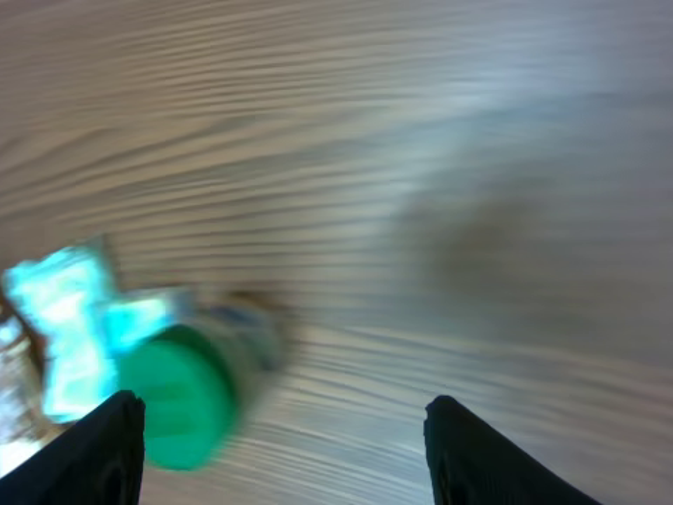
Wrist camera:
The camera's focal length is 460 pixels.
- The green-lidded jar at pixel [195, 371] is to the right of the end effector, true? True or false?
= false
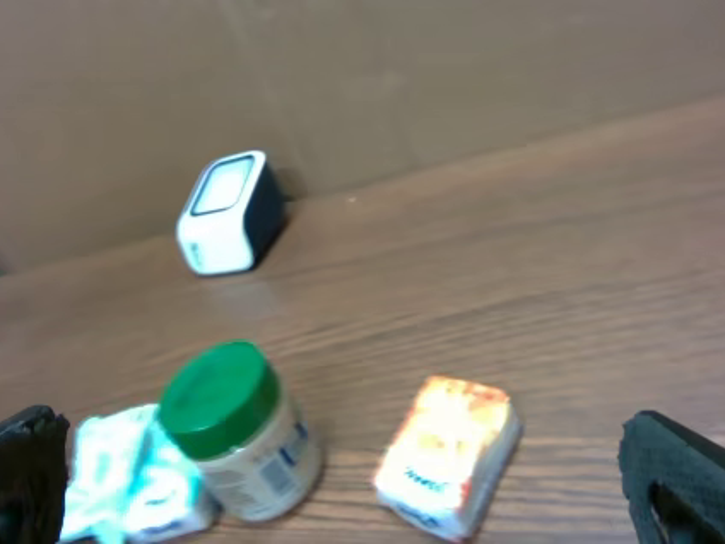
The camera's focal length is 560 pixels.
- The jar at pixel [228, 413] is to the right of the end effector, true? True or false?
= false
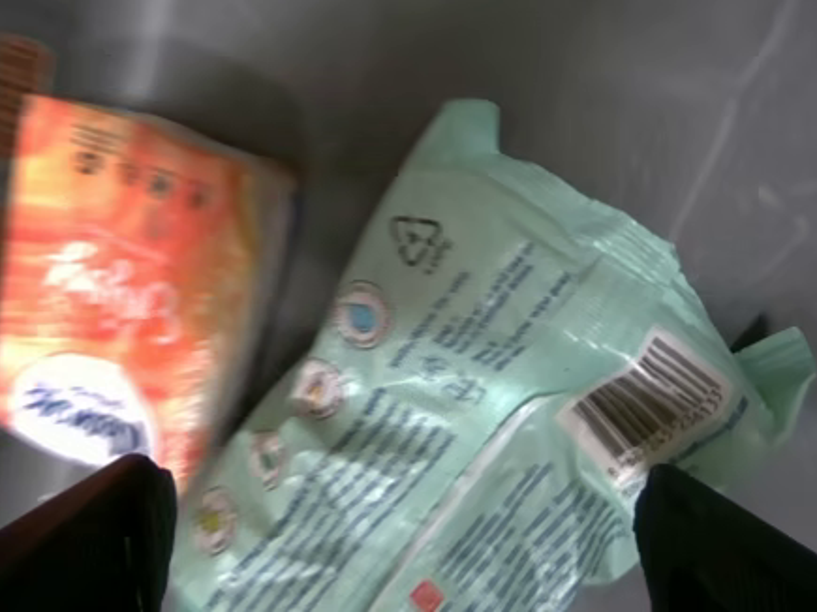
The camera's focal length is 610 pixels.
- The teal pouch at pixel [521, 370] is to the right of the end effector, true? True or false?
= true
